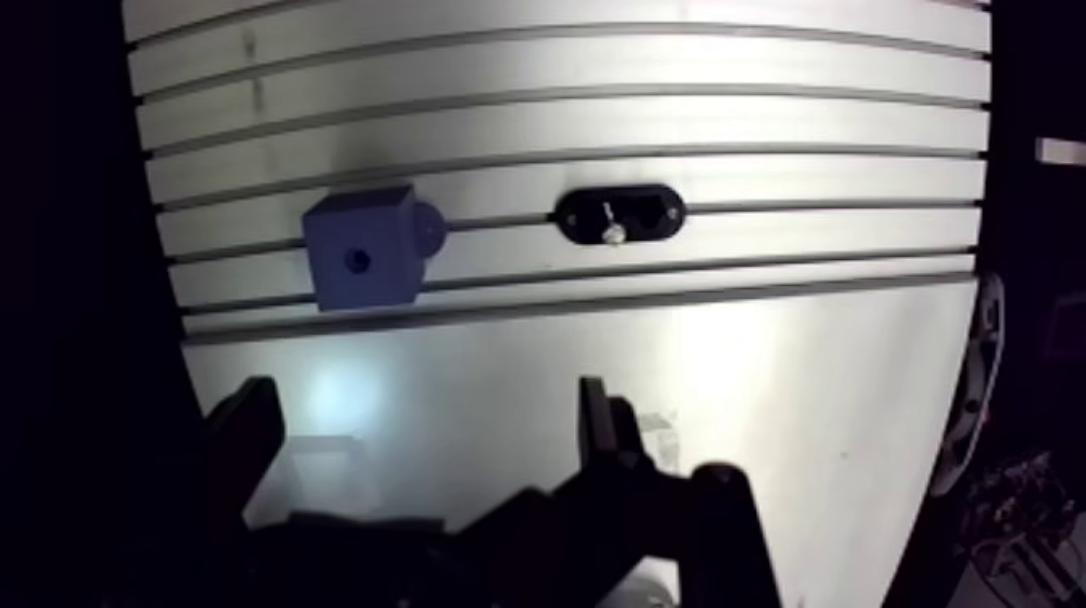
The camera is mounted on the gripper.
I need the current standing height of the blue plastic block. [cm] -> 6.7 cm.
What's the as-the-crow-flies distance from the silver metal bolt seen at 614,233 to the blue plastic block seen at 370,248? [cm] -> 17.7 cm.
